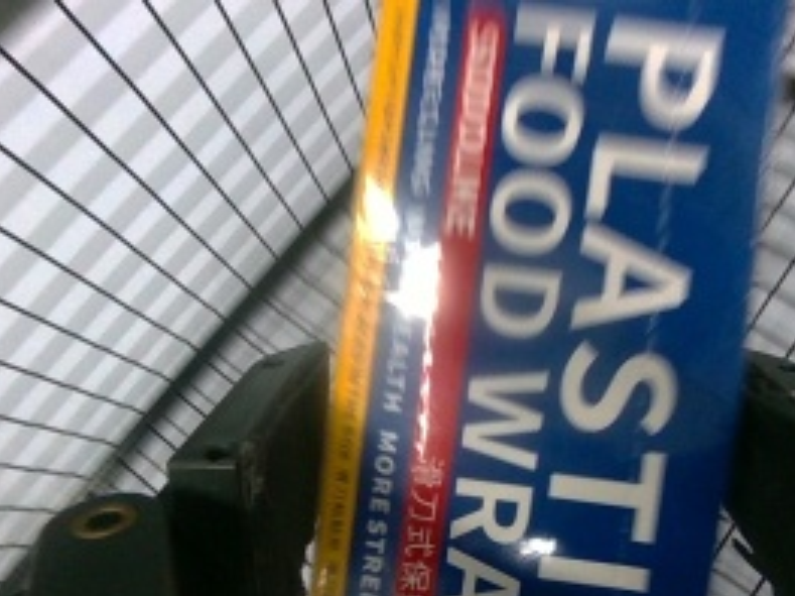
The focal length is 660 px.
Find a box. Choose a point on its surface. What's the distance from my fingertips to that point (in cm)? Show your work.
Where the fingertips would meet: at (507, 400), depth ≈ 11.2 cm
Box: at (539, 385), depth ≈ 8.2 cm
Ahead = object depth − fingertip depth = 8.2 − 11.2 = -3.0 cm
Right of the fingertips ≈ 0.2 cm
Down from the fingertips ≈ -0.4 cm
Straight-line distance = √(ahead² + right² + down²) = √((-3.0)² + 0.2² + (-0.4)²) = 3.0 cm
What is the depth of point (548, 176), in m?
0.08
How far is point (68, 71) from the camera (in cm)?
12.1
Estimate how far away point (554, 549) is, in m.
0.08
